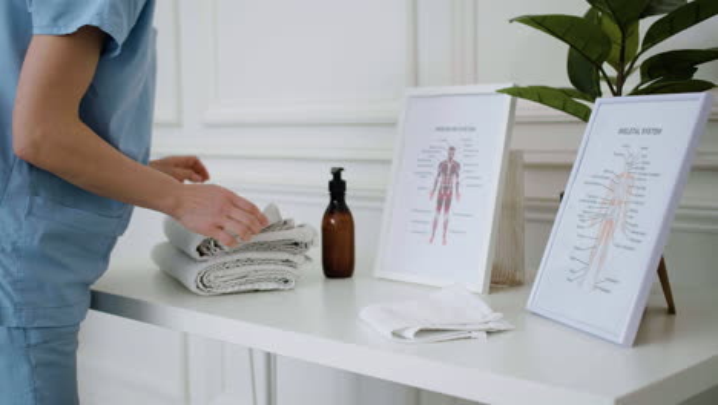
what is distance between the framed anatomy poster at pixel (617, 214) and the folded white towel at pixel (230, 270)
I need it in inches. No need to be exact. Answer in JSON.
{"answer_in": 25}

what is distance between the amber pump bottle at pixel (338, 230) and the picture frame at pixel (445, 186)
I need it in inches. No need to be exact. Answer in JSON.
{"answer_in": 8}

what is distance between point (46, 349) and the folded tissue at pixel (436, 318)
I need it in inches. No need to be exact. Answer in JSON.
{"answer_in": 23}

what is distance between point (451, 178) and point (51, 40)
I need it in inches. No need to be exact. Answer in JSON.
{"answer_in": 27}

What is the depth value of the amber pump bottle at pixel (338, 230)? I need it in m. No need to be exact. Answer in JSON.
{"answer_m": 2.12}

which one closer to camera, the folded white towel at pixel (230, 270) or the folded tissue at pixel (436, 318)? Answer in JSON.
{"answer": "folded tissue"}

